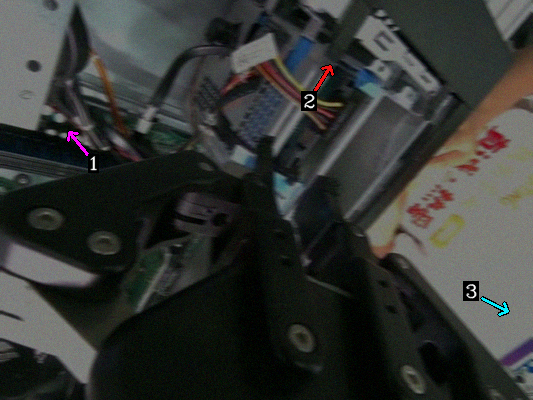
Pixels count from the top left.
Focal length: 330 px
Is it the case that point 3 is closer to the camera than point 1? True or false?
False
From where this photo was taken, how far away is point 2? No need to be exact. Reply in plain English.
The range from the camera to point 2 is 0.18 m.
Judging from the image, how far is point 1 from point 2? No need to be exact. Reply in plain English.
The straight-line distance between point 1 and point 2 is 0.21 m.
